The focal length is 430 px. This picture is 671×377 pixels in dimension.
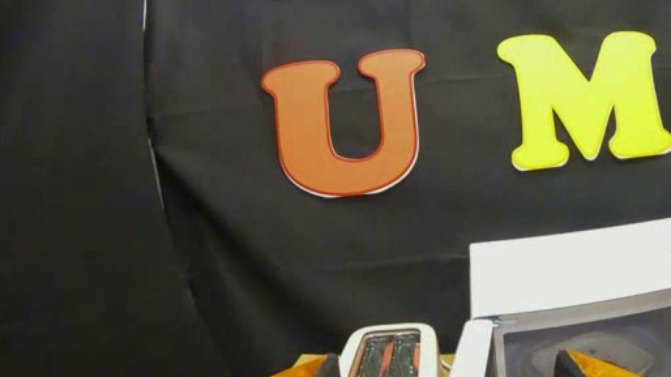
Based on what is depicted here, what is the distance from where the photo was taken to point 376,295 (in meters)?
0.738

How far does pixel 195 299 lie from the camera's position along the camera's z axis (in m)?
0.797

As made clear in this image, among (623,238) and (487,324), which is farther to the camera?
(623,238)

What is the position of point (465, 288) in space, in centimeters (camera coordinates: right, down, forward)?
(22.5, 20.7, 70.0)

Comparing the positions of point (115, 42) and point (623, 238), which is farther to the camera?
point (115, 42)

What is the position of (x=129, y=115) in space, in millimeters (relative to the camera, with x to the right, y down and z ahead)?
(-412, -152, 735)

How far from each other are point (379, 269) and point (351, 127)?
0.956 feet

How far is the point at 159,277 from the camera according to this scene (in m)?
0.746

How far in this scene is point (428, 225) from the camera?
0.713 m

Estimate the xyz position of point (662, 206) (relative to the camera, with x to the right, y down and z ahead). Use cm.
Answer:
(60.6, 4.3, 60.6)

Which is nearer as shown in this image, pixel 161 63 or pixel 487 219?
pixel 487 219

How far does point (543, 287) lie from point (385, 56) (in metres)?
0.525

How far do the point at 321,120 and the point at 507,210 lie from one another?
0.379 m

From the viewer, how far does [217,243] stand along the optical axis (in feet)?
2.642

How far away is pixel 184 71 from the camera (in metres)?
0.784

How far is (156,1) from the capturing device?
788 millimetres

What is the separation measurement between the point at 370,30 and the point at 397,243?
443mm

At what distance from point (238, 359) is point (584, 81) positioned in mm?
940

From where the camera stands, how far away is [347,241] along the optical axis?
2.438 ft

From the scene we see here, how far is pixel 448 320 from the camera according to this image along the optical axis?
0.711 meters

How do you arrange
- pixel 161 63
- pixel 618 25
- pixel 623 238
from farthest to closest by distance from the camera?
1. pixel 161 63
2. pixel 618 25
3. pixel 623 238

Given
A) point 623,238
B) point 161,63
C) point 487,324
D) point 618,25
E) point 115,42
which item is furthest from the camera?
point 161,63

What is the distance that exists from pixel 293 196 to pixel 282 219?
0.174ft
